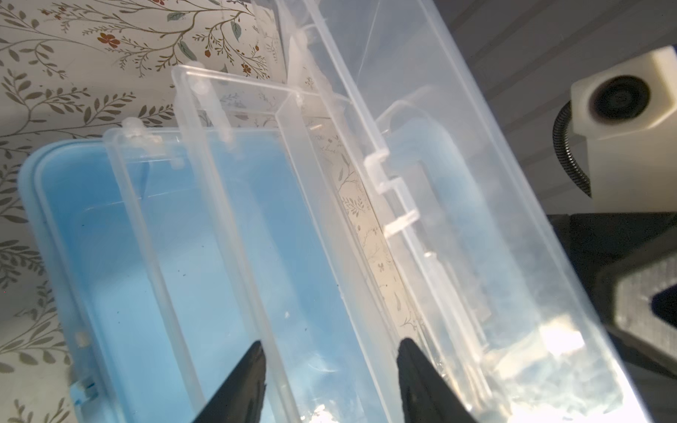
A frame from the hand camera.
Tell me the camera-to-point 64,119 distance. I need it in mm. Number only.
188
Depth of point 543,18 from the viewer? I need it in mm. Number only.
334
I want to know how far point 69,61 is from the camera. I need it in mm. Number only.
203
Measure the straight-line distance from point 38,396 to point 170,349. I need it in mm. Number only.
63
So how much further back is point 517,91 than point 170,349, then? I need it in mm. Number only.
193
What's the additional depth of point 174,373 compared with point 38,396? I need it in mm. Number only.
41
